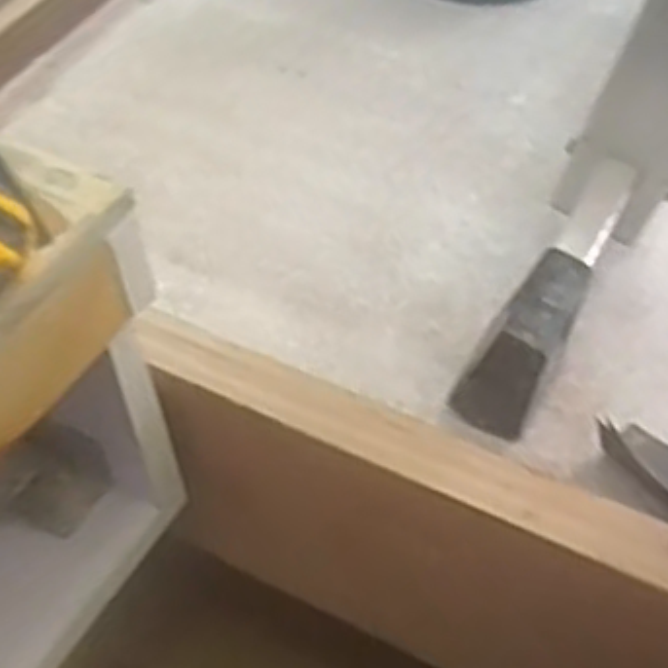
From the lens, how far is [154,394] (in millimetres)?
629

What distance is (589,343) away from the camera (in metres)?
0.685

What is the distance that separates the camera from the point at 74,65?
910mm

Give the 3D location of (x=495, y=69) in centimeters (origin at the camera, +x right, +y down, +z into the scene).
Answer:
(12.6, -20.6, 86.9)

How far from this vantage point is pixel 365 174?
2.611 feet

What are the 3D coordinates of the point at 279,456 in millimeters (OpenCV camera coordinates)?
(-30, 68, 635)

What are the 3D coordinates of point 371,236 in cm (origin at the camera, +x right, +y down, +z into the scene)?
(2.5, -6.5, 75.7)

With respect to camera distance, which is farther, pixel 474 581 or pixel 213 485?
pixel 213 485

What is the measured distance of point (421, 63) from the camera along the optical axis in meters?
0.884

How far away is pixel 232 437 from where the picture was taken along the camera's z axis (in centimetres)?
64.9

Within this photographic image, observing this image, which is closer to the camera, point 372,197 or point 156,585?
point 372,197

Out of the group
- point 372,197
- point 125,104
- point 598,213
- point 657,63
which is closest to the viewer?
point 657,63

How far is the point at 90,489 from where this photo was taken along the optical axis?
68.3 cm

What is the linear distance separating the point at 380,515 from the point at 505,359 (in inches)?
4.31

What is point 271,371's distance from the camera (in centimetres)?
63.3

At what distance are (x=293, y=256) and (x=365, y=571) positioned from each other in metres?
0.208

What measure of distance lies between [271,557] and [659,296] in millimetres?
297

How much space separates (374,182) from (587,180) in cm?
16.6

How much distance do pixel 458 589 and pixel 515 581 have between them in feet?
0.169

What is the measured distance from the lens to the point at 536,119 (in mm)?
842

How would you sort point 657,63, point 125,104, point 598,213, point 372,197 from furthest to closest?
1. point 125,104
2. point 372,197
3. point 598,213
4. point 657,63

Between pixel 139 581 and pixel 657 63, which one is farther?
pixel 139 581

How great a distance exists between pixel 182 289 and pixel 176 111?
186mm
